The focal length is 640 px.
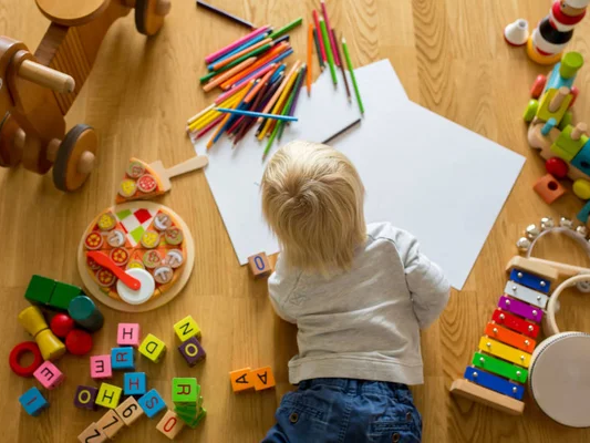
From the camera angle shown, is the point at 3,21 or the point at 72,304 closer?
the point at 72,304

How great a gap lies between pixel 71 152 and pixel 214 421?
1.80 feet

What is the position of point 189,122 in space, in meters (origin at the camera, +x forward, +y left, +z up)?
(1.29, 0.21, 0.20)

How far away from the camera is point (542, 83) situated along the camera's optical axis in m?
1.31

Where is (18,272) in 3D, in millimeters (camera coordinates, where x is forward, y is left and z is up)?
(1207, 517, -96)

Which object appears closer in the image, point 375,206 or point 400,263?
point 400,263

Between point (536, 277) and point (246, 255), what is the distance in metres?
0.53

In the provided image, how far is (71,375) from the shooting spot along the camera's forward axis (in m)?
1.14

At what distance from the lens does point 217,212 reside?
1.24m

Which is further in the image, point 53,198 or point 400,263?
point 53,198

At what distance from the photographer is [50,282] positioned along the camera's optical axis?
1.15 m

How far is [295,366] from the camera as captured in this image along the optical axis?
1.06 metres

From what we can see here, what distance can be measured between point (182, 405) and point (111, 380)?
16cm

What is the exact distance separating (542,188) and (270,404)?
661 mm

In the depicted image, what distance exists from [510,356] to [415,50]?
66 centimetres

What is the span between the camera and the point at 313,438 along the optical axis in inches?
38.3

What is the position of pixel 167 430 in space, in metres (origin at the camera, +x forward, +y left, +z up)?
(1.09, 0.22, -0.35)

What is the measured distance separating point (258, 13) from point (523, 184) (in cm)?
66

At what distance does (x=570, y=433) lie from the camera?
3.67 feet

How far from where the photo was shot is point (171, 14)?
4.56ft

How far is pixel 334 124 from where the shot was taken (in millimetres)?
1288
